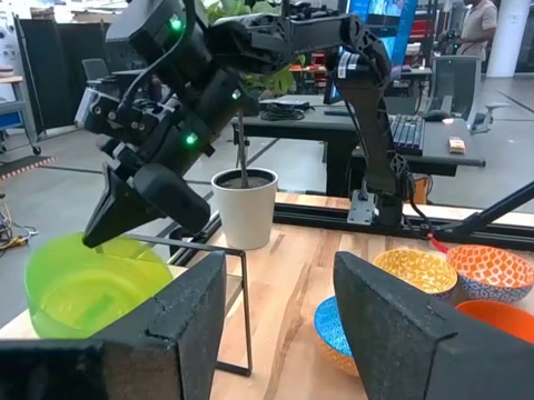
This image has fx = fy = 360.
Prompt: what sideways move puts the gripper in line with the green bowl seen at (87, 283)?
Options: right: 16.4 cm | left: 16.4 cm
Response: left: 16.4 cm

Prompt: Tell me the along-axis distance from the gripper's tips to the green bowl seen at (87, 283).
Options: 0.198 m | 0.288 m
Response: 0.198 m

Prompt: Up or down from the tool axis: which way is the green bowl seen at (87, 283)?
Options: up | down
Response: down

